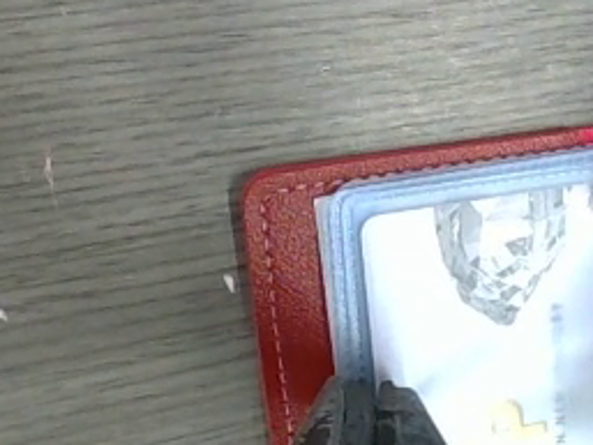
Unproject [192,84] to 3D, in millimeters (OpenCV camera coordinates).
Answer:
(-15, -20, 137)

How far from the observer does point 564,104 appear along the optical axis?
5.91 inches

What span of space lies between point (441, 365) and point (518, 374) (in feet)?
0.048

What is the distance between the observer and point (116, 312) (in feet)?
0.469

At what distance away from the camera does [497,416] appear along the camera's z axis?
0.159m

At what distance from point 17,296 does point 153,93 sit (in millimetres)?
36

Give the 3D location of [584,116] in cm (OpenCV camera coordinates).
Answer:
(4.9, -1.8, 15.2)

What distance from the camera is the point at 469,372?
156 mm

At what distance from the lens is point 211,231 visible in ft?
0.469

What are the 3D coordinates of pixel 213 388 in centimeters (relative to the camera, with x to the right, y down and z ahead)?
(-1.3, 2.8, 15.0)

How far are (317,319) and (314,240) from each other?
0.014 meters

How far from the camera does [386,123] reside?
14.4 centimetres

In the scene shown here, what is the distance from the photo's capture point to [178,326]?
0.146m

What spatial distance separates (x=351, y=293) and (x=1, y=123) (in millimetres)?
59

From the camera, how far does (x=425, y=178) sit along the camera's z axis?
0.147 meters

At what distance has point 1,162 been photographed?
0.134m

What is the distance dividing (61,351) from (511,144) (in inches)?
3.12

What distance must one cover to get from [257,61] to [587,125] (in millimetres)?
57
